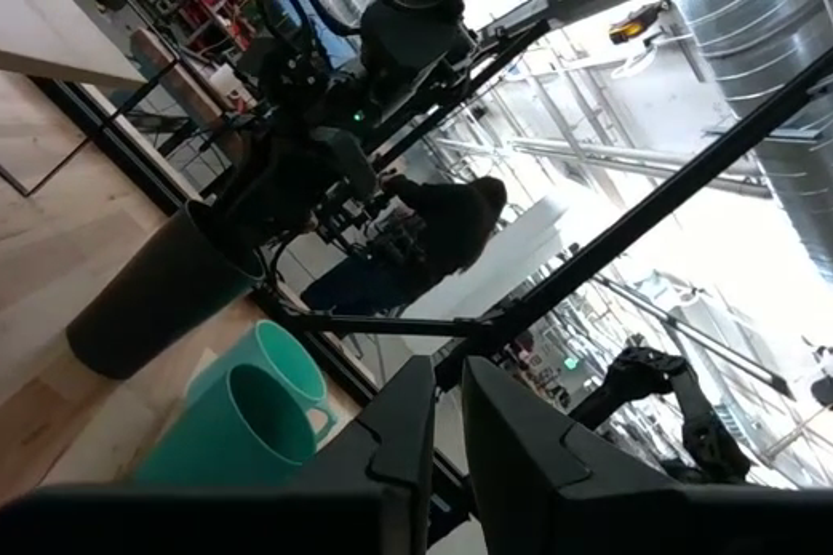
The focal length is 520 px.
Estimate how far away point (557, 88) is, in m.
4.331
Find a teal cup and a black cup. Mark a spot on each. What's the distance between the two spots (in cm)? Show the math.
Teal cup: pixel (239, 440), depth ≈ 28.7 cm
Black cup: pixel (192, 271), depth ≈ 35.6 cm
Offset in the image plane ≈ 11.1 cm
Depth offset = 35.6 - 28.7 = 6.9 cm
Straight-line distance = √(offset in the image plane² + depth offset²) = √(11.1² + 6.9²) = 13.1 cm
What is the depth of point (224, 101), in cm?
179.7
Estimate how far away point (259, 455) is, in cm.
28.9
